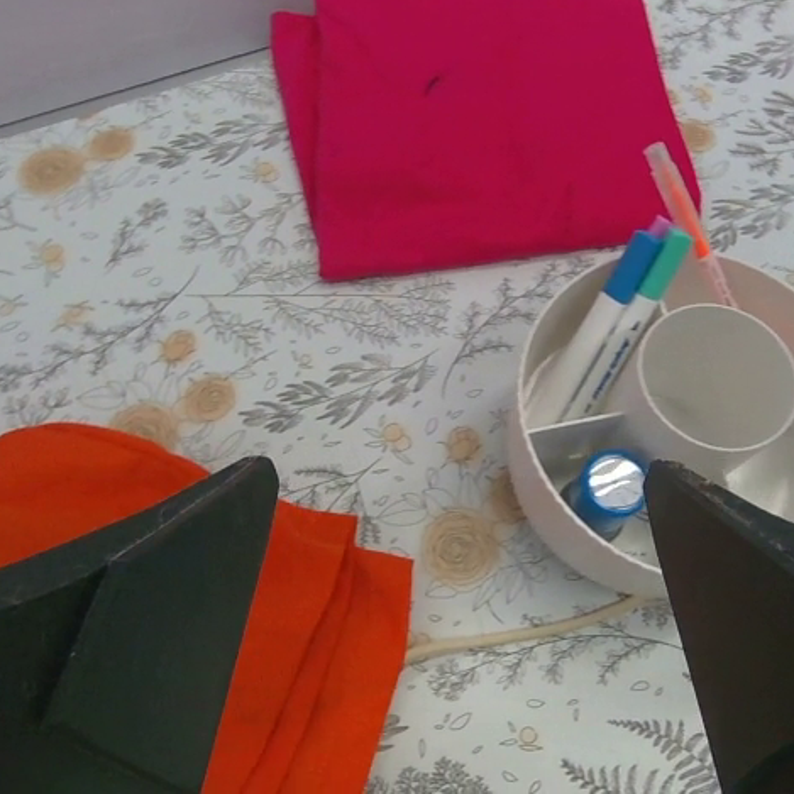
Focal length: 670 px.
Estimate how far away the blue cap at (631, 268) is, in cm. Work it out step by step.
Physical size ~ 2.9 cm
Endpoints: (614, 299), (650, 236)
Apparent size = sqrt((650 - 614)**2 + (299 - 236)**2) = 73 px
Distance = focal length * physical size / apparent size = 670 * 2.9 / 73 = 26.6 cm
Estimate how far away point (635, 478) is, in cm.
26.2
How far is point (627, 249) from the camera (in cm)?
27.8
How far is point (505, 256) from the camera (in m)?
0.402
